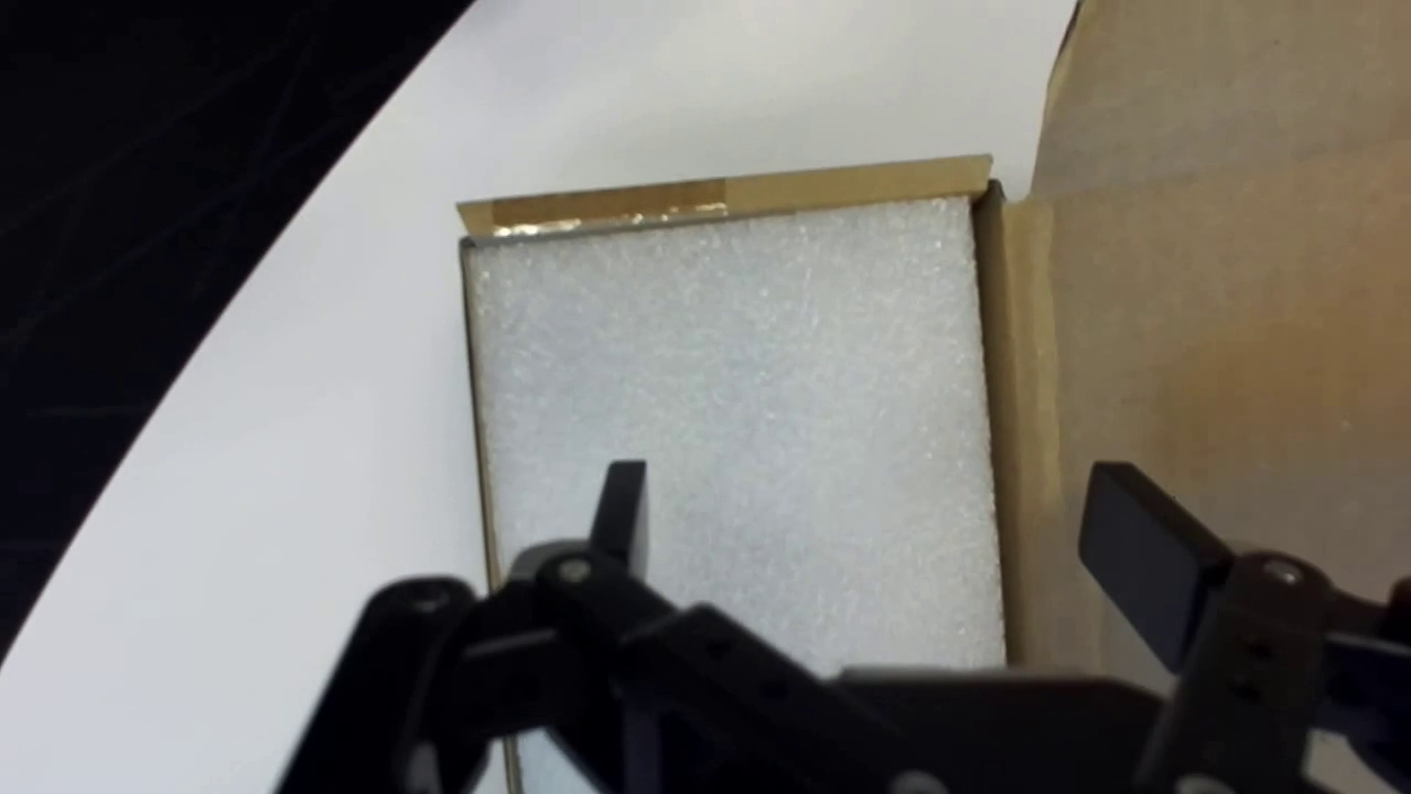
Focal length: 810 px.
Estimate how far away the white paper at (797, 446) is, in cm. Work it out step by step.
Real size ≈ 12.2 cm
Endpoints: (482, 471), (988, 431)
Apparent size = √((988 - 482)² + (471 - 431)²) = 508 px
Distance = focal length × real size / apparent size = 810 × 12.2 / 508 = 19.5 cm
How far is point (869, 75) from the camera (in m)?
0.22
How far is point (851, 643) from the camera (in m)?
0.20
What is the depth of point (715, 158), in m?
0.22
